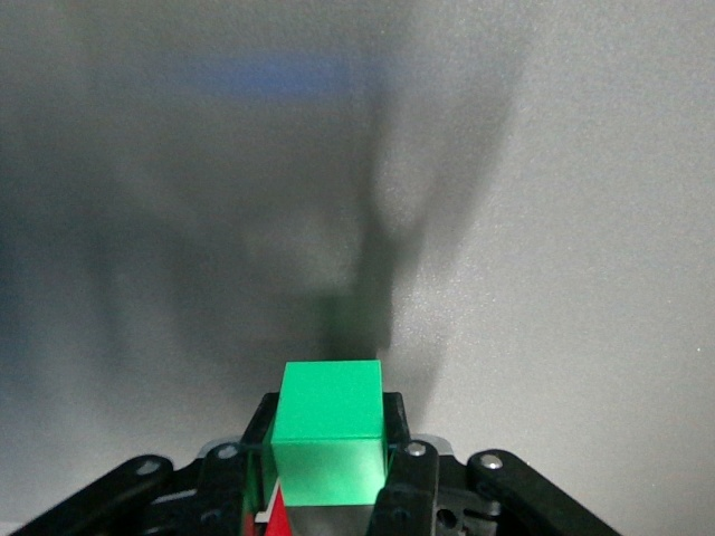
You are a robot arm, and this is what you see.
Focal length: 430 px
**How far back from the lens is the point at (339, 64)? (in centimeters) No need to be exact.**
12 centimeters

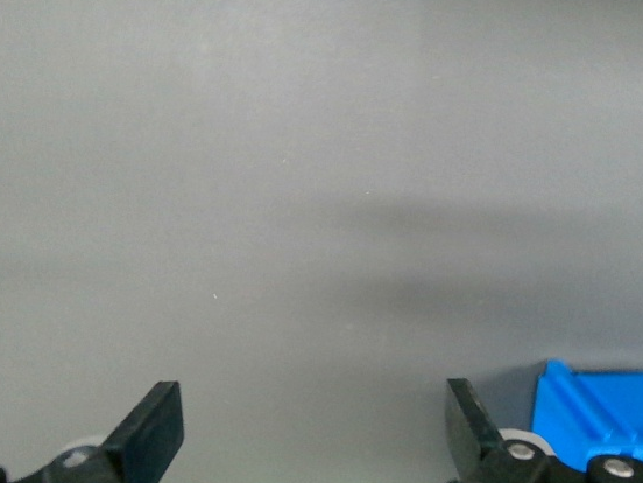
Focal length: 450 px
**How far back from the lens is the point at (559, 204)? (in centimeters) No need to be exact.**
48 centimeters

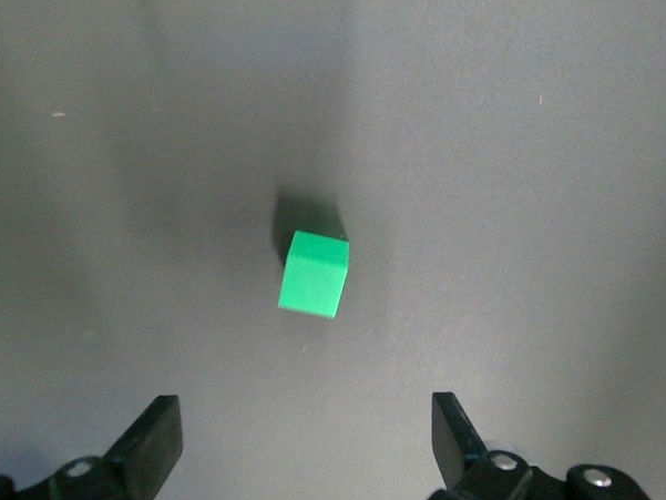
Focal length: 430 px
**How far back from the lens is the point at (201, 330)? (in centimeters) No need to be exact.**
31 centimeters

